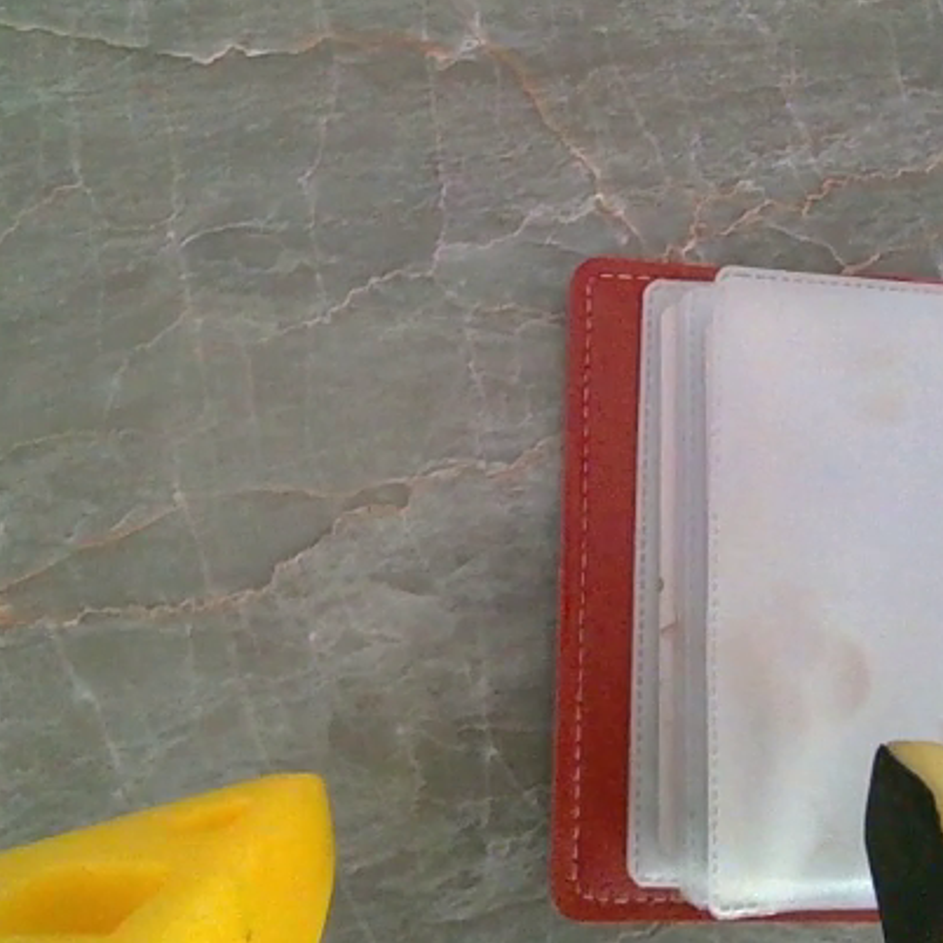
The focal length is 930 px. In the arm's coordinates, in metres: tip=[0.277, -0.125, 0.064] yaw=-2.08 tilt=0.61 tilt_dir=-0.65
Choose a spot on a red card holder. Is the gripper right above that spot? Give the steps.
Red card holder: at (594, 890)
Going straight down, the gripper lands at: (570, 724)
Gap right in the image ~ 0.003 m
Gap up in the image ~ -0.024 m
Image right, in the arm's axes = (cos(yaw), sin(yaw)) = (cos(-2.08), sin(-2.08)) = (-0.487, -0.873)
Image up, in the arm's axes = (-sin(yaw), cos(yaw)) = (0.873, -0.487)
Move = gap right * image right + gap up * image up = 0.003 * (-0.487, -0.873) + (-0.024) * (0.873, -0.487) = (-0.022, 0.009) m
New position = tip + move = (0.277, -0.125) + (-0.022, 0.009) = (0.255, -0.116) m
Length of the move = sqrt((-0.022)**2 + 0.009**2) = 0.024 m
Lined up (within 0.02 m)? 0.024 >= 0.02, so no
